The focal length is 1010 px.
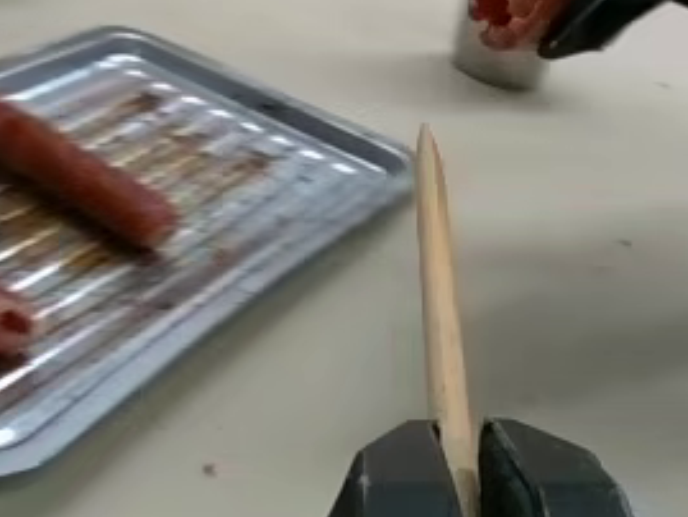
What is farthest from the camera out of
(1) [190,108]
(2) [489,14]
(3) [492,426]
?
(1) [190,108]

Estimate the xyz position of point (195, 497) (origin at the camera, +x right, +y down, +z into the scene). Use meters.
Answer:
(-0.031, 0.049, 0.204)

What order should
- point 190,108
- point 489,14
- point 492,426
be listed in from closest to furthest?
1. point 492,426
2. point 489,14
3. point 190,108

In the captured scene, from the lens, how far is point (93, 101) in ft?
1.19

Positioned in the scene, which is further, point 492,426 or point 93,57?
point 93,57

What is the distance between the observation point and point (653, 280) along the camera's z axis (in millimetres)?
356

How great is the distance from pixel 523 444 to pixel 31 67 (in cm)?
31.4

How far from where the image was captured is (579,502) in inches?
2.92

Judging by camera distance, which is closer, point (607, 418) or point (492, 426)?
point (492, 426)

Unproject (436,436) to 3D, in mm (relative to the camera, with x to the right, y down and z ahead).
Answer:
(9, 17, 95)

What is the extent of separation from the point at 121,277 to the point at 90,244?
1.9 centimetres

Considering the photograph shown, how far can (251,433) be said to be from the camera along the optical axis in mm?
225

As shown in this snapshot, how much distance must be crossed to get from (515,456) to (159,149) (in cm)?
27.3

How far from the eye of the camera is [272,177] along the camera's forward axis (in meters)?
0.34

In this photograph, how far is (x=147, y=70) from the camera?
400mm

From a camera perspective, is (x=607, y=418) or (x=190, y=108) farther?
(x=190, y=108)

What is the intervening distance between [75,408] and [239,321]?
0.06 m

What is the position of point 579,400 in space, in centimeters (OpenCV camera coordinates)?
(6.5, 4.0, 27.7)

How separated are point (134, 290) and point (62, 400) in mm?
54

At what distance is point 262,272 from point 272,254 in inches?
0.47

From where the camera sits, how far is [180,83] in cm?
39.4

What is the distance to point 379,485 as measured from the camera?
0.250 ft

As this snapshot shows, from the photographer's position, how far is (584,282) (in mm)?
342
